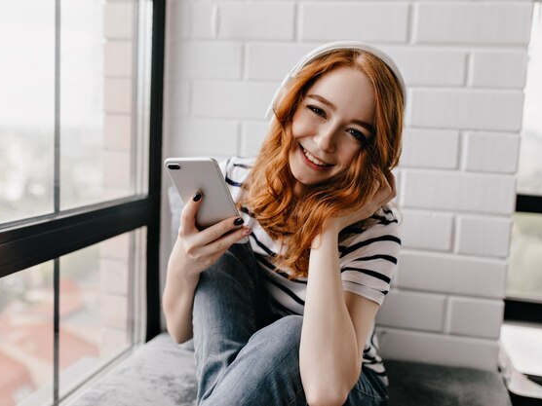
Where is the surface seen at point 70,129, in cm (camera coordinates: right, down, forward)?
(-44, -16, 122)

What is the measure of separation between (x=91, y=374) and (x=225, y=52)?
0.92 m

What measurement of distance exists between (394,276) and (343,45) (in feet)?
2.36

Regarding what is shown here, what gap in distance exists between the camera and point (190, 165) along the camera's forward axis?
957 millimetres

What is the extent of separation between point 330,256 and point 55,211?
59 centimetres

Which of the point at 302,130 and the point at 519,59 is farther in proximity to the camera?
the point at 519,59

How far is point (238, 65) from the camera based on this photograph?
1.53 meters

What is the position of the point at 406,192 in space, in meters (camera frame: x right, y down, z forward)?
(0.36, -0.03, 1.47)

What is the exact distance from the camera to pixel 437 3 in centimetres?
139

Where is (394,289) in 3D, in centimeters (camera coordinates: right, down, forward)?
(34, 24, 152)

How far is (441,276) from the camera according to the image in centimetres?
148

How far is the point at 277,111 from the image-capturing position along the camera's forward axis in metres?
1.08

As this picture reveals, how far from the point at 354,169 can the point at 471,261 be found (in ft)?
1.99

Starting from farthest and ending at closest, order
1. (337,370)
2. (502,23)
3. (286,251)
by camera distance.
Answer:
(502,23) → (286,251) → (337,370)

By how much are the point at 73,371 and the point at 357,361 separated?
0.72 meters

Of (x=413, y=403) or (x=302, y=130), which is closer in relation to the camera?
(x=302, y=130)

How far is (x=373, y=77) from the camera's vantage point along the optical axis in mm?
973

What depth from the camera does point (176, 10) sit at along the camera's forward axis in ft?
5.09

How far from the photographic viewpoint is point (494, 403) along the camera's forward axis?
1255 millimetres

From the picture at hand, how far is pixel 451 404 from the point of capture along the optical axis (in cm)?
124

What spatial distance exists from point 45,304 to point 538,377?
1.14 m

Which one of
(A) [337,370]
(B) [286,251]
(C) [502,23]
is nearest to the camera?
(A) [337,370]

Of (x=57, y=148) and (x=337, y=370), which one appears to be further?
(x=57, y=148)
